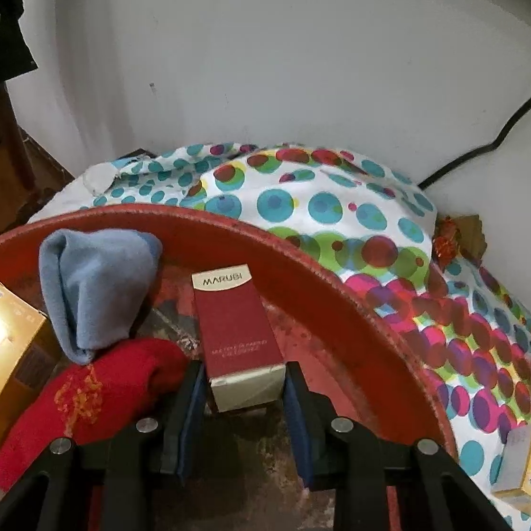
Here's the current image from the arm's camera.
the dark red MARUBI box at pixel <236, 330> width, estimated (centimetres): 3.0
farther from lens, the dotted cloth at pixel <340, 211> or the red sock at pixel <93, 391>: dotted cloth
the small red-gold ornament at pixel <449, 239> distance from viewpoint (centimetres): 20.3
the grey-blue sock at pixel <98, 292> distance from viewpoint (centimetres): 10.3
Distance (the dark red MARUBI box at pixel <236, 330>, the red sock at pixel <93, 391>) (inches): 2.4
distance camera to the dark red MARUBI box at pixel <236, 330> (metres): 0.120
